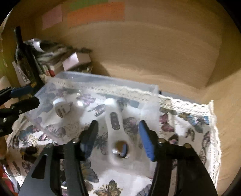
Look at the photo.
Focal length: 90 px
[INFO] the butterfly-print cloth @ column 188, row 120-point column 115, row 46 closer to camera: The butterfly-print cloth @ column 188, row 120
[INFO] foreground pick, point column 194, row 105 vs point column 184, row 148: Point column 184, row 148
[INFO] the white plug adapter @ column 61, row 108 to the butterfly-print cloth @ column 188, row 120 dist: 33 cm
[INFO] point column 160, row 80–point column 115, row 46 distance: 18 cm
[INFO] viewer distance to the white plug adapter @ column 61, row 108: 19 cm
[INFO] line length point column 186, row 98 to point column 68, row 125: 34 cm
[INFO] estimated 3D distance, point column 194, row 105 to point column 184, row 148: 23 cm
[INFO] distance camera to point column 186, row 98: 23 cm
